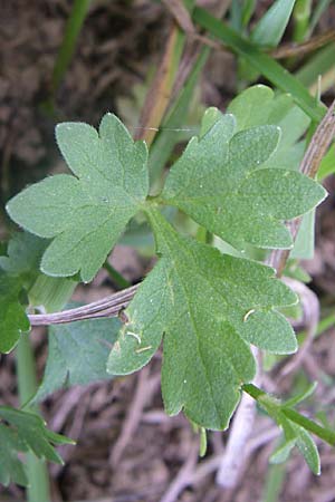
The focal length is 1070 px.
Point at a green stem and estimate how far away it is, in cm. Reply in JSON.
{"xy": [261, 63], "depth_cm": 18.3}
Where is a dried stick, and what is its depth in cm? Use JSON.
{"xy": [238, 438], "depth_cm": 20.5}
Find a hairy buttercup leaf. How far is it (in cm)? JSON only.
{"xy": [203, 324], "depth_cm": 14.9}
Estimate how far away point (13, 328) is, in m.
0.154
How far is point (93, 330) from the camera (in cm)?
16.8
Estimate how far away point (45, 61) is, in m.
0.217
